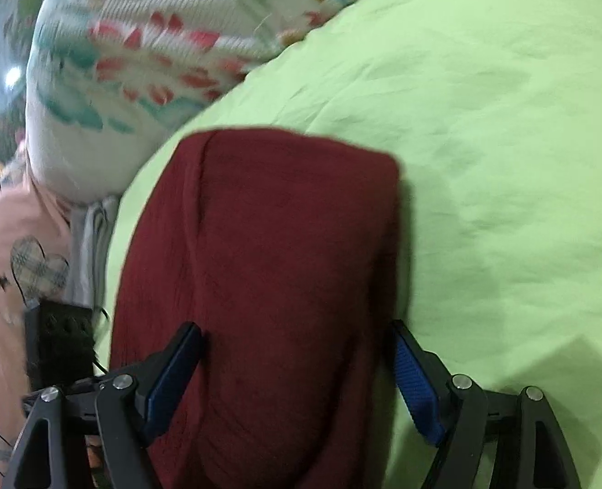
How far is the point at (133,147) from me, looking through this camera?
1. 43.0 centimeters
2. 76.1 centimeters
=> 1
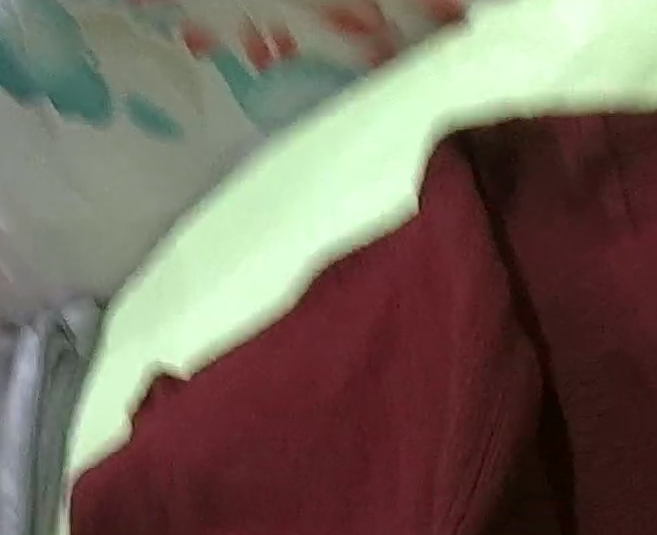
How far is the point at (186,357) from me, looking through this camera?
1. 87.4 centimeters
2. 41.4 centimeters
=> 2
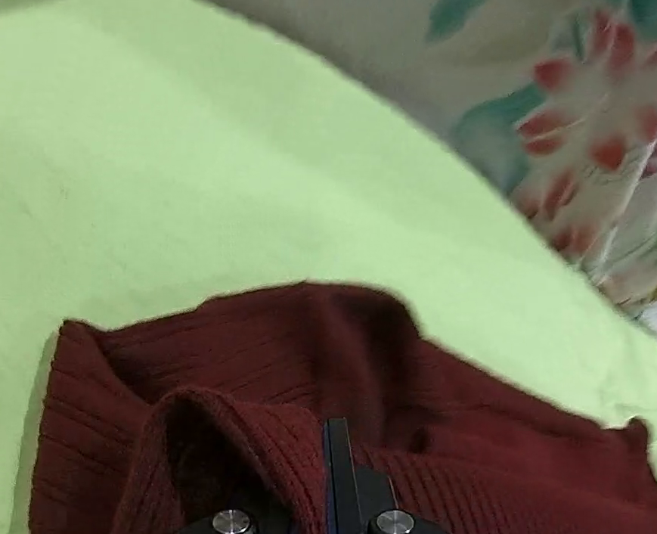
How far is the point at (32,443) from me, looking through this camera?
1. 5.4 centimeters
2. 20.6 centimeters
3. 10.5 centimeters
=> 3
